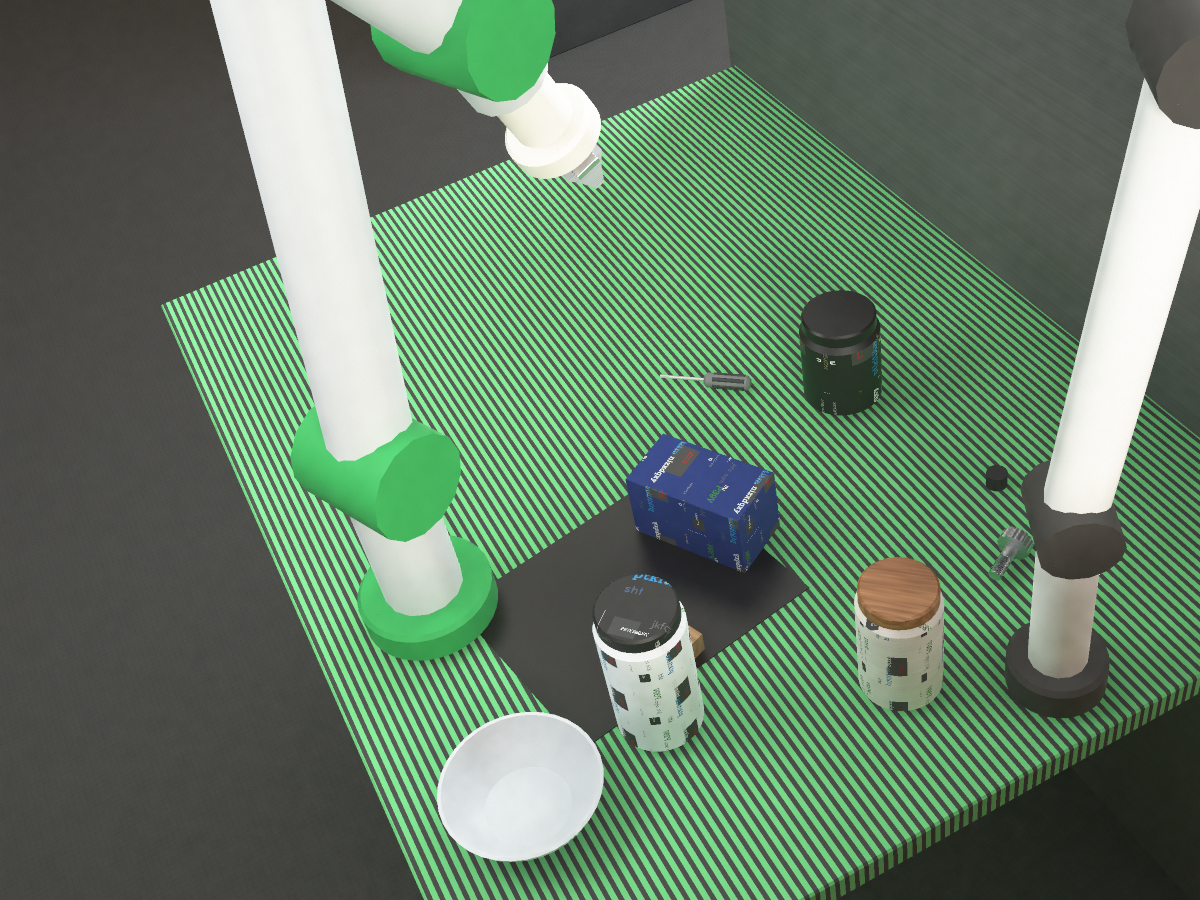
> How far does pixel column 909, row 709 lie from the point of view of this shot?
Around 1.16 metres.
> The bolt seen at column 1011, row 550 closer than 0.6 metres to the lens? Return a boolean.
false
> How far away from the viewer does the cap seen at column 996, row 478 sit?
About 1.31 metres from the camera.
> Please report the distance between the lens and pixel column 243, row 188.
It's 3.21 metres away.
> Could you work out the distance between the jar seen at column 899, row 633 and the cap seen at column 996, row 478?
About 0.28 metres, straight-line.
> i need the depth for the jar seen at column 899, row 633
Around 1.09 metres.
> Of pixel column 646, row 585 and pixel column 122, row 428, which lies nearer to the camera?
Pixel column 646, row 585 is closest.
